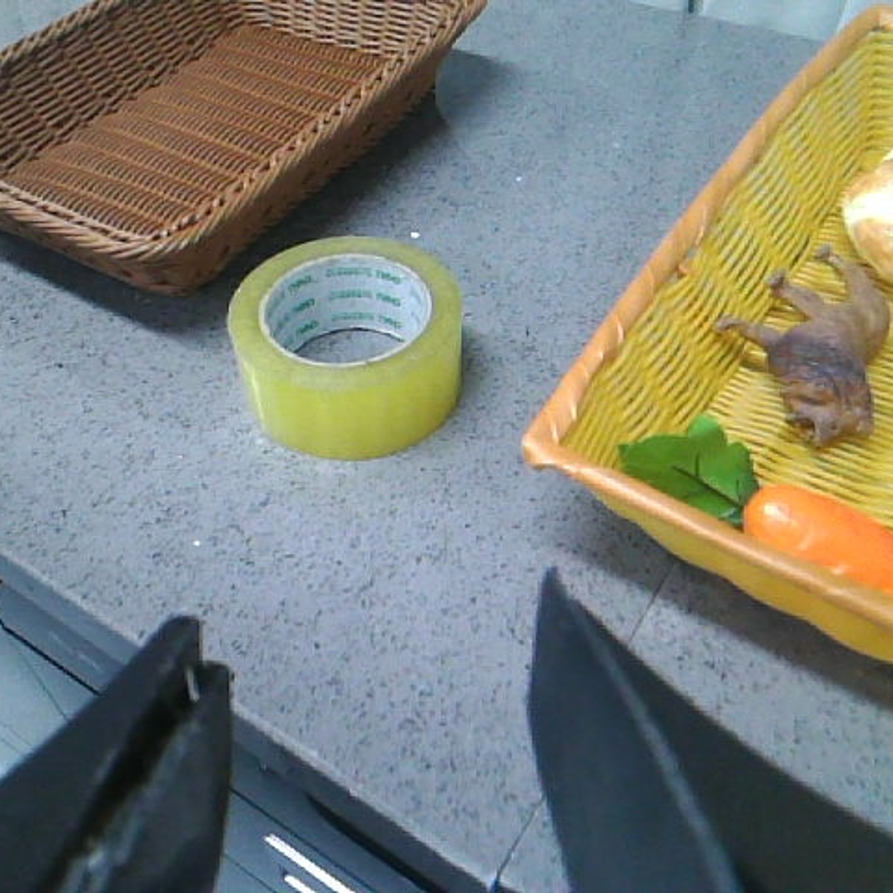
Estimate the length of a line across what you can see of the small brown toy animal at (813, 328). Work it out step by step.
Real size ≈ 7.1 cm
Edges: (772, 276), (871, 401)
Size in pixels = √((871 − 772)² + (401 − 276)²) = 159 px
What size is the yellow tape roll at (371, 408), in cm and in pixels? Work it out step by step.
Real size ≈ 10.3 cm
Edges: (235, 347), (460, 347)
Size in pixels = 460 − 235 = 225 px
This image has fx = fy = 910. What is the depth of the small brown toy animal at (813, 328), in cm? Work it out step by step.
Depth = focal length × real size ÷ size in pixels = 910 × 7.1 ÷ 159 = 40.6 cm
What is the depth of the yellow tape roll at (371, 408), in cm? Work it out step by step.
Depth = focal length × real size ÷ size in pixels = 910 × 10.3 ÷ 225 = 41.7 cm
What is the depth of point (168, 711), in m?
0.089
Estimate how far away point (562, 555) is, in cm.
38.8
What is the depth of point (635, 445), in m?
0.338
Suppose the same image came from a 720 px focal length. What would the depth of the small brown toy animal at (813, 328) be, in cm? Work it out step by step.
Depth = focal length × real size ÷ size in pixels = 720 × 7.1 ÷ 159 = 32.2 cm
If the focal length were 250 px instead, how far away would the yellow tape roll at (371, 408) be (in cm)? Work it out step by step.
Depth = focal length × real size ÷ size in pixels = 250 × 10.3 ÷ 225 = 11.4 cm
